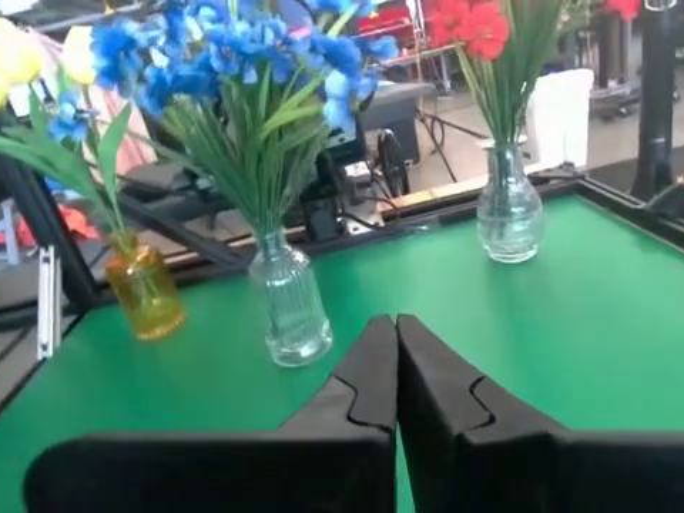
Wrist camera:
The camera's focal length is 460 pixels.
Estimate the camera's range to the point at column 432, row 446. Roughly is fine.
The distance between the lens and the point at column 432, row 446 is 0.07 m.

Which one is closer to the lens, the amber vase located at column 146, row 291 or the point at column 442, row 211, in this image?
Of the amber vase located at column 146, row 291 and the point at column 442, row 211, the one in front from the camera's view is the amber vase located at column 146, row 291.

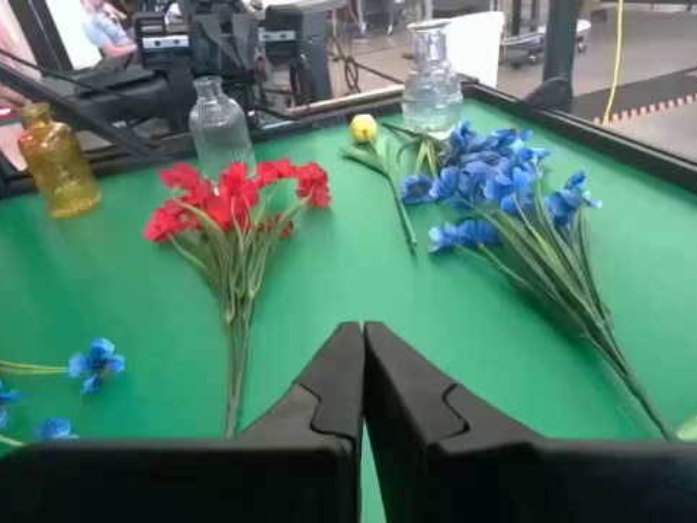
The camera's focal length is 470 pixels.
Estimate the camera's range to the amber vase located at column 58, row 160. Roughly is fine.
The distance between the lens and the amber vase located at column 58, row 160 is 0.52 m.

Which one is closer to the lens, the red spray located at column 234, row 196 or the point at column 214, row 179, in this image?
Of the red spray located at column 234, row 196 and the point at column 214, row 179, the one in front from the camera's view is the red spray located at column 234, row 196.

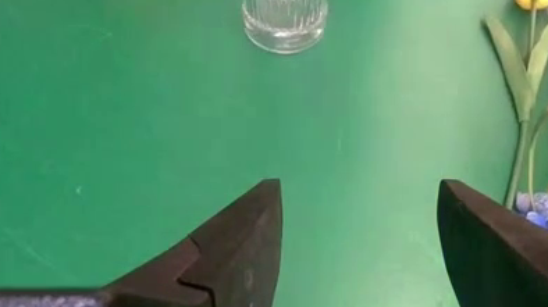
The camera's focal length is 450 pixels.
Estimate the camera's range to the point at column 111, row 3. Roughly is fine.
The distance between the lens and the point at column 111, row 3 is 0.38 m.

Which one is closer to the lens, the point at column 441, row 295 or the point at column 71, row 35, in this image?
Of the point at column 441, row 295 and the point at column 71, row 35, the one in front from the camera's view is the point at column 441, row 295.

